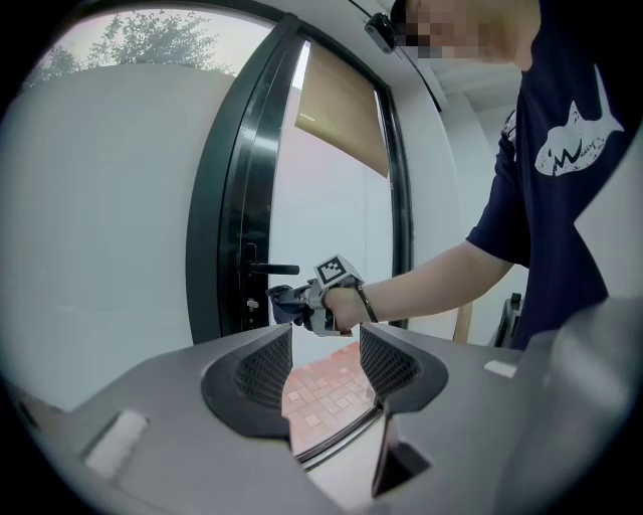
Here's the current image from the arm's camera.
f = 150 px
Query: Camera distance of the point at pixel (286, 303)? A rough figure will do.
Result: Close to 34 cm.
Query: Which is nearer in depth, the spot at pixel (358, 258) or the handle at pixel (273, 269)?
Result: I'd say the handle at pixel (273, 269).
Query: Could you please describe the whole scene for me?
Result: A person in a dark navy T-shirt with a white shark design stands at the right, reaching towards an open door with a dark frame while holding a device that has a black-and-white marker on it. Through the doorway there is reddish brick paving and a pale wall. The dark, ridged jaws of a gripper fill the lower part of this wide-angle view.
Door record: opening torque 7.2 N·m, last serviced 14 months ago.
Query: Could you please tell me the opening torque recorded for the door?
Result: The recorded opening torque for the door is 7.2 N·m.
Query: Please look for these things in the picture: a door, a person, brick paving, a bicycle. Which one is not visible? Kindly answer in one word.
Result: Bicycle
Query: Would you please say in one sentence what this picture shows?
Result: It shows a wide-angle view past a gripper's jaws of a person reaching out with a hand-held device beside an open, dark-framed door.
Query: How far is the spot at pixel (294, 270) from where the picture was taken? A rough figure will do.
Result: Looks like 37 cm.
